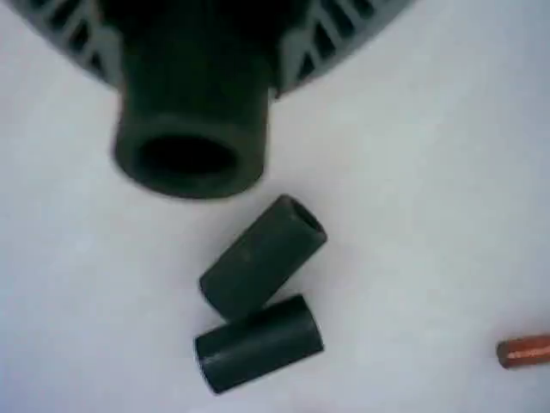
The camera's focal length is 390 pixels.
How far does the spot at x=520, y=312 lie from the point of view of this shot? 20.2 cm.
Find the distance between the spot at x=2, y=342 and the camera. 23.9 cm.
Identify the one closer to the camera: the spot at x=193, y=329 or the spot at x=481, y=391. The spot at x=481, y=391.
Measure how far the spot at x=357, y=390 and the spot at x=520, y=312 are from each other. 9.4 cm.
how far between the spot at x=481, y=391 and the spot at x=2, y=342 27.5 cm.
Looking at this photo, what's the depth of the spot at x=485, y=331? 20.0 cm.
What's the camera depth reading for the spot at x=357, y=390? 19.6 cm.
